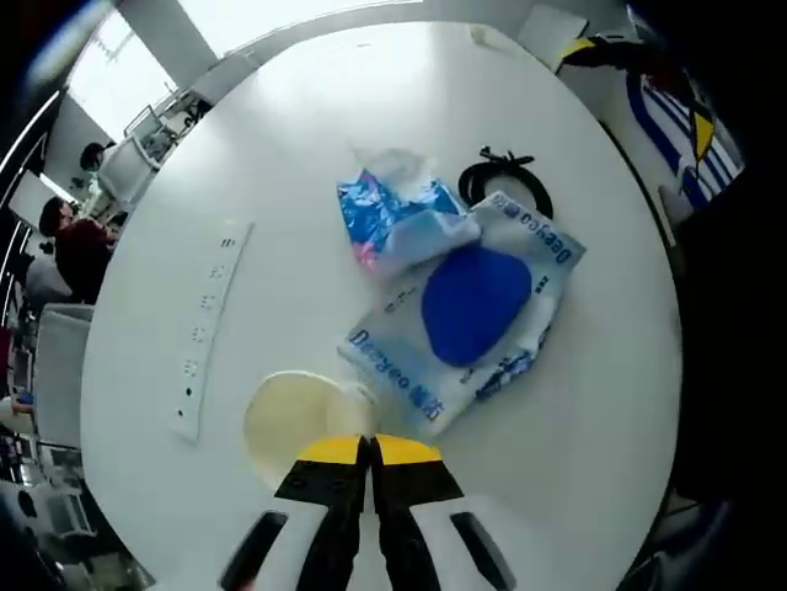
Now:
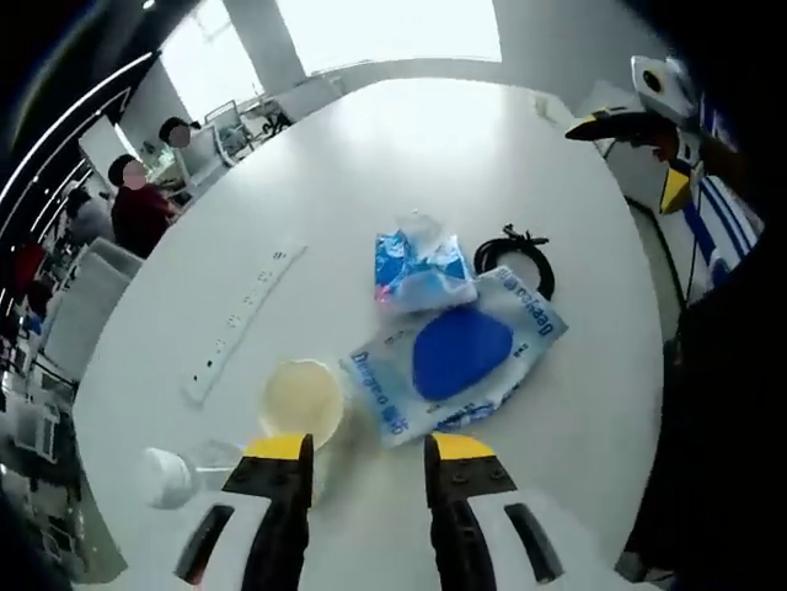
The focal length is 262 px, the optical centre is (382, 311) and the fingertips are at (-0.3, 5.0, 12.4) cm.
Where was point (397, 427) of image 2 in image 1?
[432, 411]
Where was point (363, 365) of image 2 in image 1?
[367, 346]
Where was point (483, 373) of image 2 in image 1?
[510, 319]
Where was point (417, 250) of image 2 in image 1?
[396, 191]
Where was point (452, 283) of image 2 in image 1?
[450, 221]
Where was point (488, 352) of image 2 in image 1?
[509, 294]
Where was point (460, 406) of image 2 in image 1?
[495, 365]
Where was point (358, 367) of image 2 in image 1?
[362, 350]
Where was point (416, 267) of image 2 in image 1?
[403, 211]
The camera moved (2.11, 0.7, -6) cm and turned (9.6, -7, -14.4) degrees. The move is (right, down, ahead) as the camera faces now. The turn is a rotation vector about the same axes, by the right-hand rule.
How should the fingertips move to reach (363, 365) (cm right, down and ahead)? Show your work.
Same point in image 1: (367, 346)
Lens distortion: small
Without the rotation = (367, 346) rotated by (-9.6, 7, 14.4) degrees = (385, 391)
Parallax in y = 391 - 365 = 26 px
Pixels from centre = 391 - 311 = 80 px
Depth = (focal length × move down - pixels from centre × move ahead) / parallax = (262 × 0.7 - 80 × (-6)) / 26 = (183.4 - (-480)) / 26 = 663.4 / 26 = 25.5 cm
Right of the camera = (x - centre x) × depth / focal length = (363 - 382) × 25.5 / 262 = -1.8 cm
Down from the camera = (y - centre y) × depth / focal length = (365 - 311) × 25.5 / 262 = 5.3 cm
Offset = (right, down, depth) - fingertips = (-1.8, 5.3, 25.5) - (-0.3, 5.0, 12.4) = (-1.5, 0.3, 13.1) cm
If I closed now, would that point be between the fingertips? no
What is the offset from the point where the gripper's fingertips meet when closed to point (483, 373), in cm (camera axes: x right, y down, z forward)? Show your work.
Same point in image 1: (510, 319)
Lens distortion: small
Without the rotation = (510, 319) rotated by (-9.6, 7, 14.4) degrees = (544, 405)
Parallax in x = 544 - 483 = 61 px
Pixels from centre = 544 - 382 = 162 px
Depth = (focal length × move right - pixels from centre × move ahead) / parallax = (262 × 2.11 - 162 × (-6)) / 61 = (552.82 - (-972)) / 61 = 1524.82 / 61 = 25.0 cm
Right of the camera ≈ 10.4 cm
Down from the camera ≈ 6.4 cm
Offset = (right, down, depth) - fingertips = (10.4, 6.4, 25.0) - (-0.3, 5.0, 12.4) = (10.7, 1.4, 12.6) cm
If I closed now, would that point be between the fingertips? no
